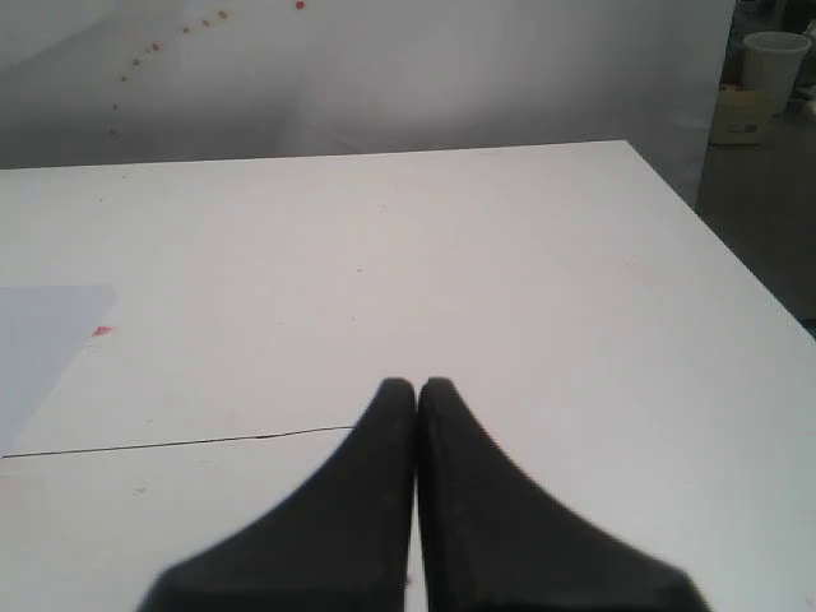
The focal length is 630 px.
fingers to the paper at (46, 321) how far
(Unit: cm) Digits only.
=> 40.3
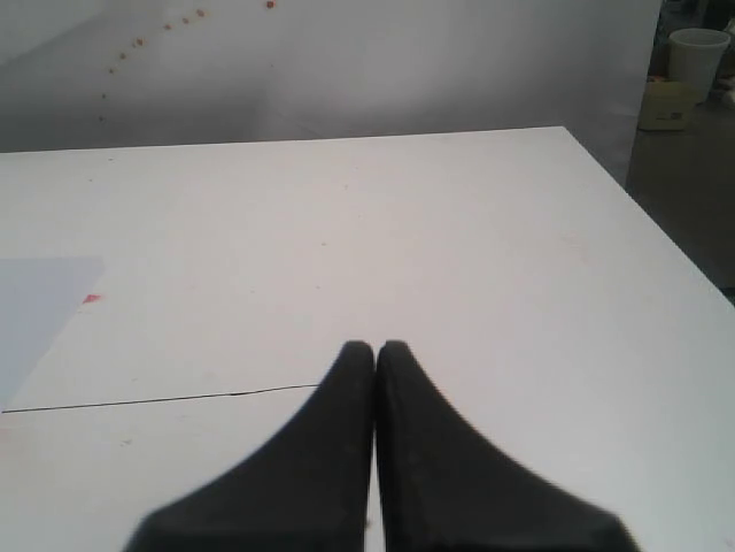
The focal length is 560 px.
fingers to the paper at (41, 290) how far
(Unit: cm) Digits only.
=> 40.3
